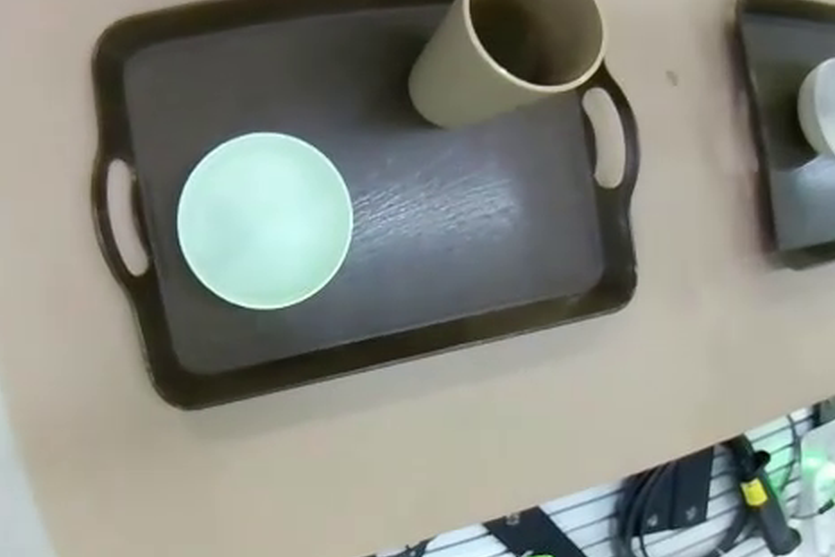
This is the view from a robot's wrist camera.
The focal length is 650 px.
Tell me which of the tray located at <490, 235> and the brown cup located at <522, 38> is more distant from the lens.
the tray
Quick check: how far is the pale green bowl located at <266, 205> from the brown cup located at <522, 38> (inches)? Roughly is fine. Spell it out.
eight inches
At what distance from the camera does the pale green bowl located at <266, 205> appear (inches)? Roughly is fine. Spell it out.
seventeen inches
